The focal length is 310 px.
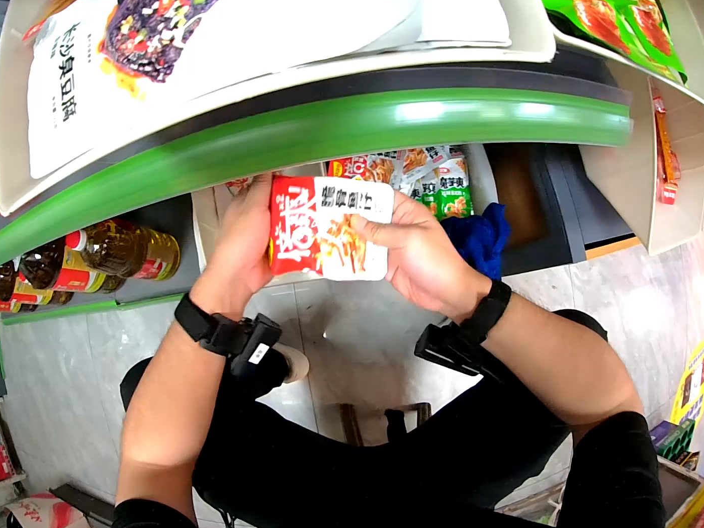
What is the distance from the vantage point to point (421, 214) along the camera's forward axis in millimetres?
269

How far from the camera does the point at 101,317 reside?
75.6cm

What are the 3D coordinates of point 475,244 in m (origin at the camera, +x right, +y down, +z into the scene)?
(0.186, -0.029, 0.440)

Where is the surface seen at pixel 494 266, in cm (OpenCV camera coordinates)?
(22.2, 0.3, 44.6)

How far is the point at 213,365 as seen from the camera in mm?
259

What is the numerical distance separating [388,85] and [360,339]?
65.3 centimetres

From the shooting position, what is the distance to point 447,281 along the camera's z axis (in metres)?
0.248

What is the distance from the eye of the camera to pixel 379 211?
286 mm

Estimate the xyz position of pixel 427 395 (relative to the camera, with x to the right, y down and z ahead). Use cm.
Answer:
(19.7, 33.2, 72.0)

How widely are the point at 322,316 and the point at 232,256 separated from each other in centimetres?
52.2

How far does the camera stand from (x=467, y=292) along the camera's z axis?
24.9 cm

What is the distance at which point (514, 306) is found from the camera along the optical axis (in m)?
0.244

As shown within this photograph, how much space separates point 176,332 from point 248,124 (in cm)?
19.1

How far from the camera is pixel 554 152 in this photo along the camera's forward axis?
35.7cm

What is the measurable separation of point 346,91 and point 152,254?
535mm

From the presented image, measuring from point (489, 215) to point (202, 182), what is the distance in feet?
1.355

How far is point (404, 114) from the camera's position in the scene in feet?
0.574
